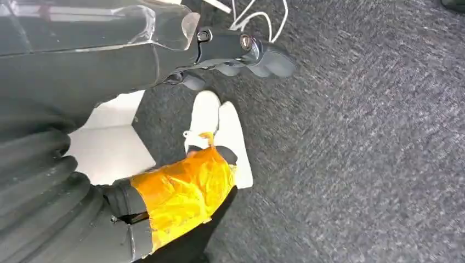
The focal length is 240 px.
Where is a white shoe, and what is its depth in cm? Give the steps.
Position in the image: (204, 123)
Edge pixels: (191, 119), (217, 128)
Size in pixels = √((217 − 191)² + (128 − 119)²) = 28 px
Real size ≈ 9.1 cm
Distance from the camera = focal length × real size / size in pixels = 240 × 9.1 / 28 = 78.0 cm
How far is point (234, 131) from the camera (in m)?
0.70
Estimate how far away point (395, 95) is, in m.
0.52
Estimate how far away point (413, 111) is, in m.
0.51
